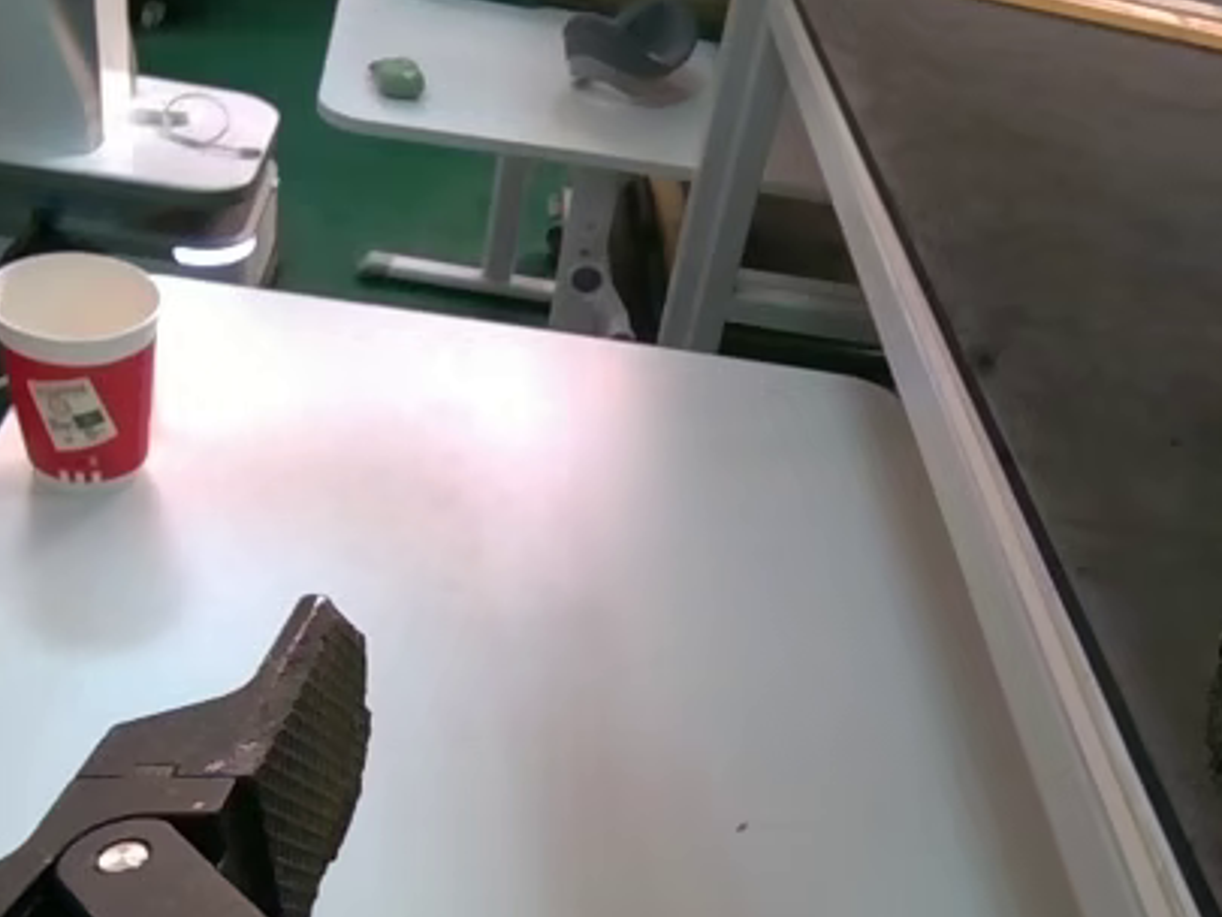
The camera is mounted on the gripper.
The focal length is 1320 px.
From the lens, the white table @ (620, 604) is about 741 mm away.
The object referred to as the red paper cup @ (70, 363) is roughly 121 mm long.
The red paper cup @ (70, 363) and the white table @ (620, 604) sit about 310 mm from each other.
